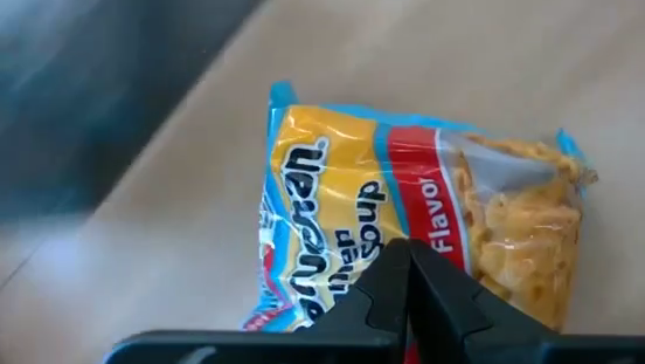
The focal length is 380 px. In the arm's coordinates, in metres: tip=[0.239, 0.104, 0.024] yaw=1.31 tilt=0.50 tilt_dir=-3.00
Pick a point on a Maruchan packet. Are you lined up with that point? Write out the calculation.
Maruchan packet: at (407, 231)
Where the gripper would land: (422, 252)
Offset right in the image ~ 0.000 m
Offset up in the image ~ 0.007 m
Image right, in the arm's axes = (cos(yaw), sin(yaw)) = (cos(1.31), sin(1.31)) = (0.258, 0.966)
Image up, in the arm's axes = (-sin(yaw), cos(yaw)) = (-0.966, 0.258)
Move = offset right * image right + offset up * image up = 0.000 * (0.258, 0.966) + 0.007 * (-0.966, 0.258) = (-0.007, 0.002) m
Goal = tip + move = (0.239, 0.104) + (-0.007, 0.002) = (0.232, 0.106) m
Length of the move = sqrt((-0.007)**2 + 0.002**2) = 0.007 m
Lined up (within 0.02 m)? 0.007 < 0.02, so yes
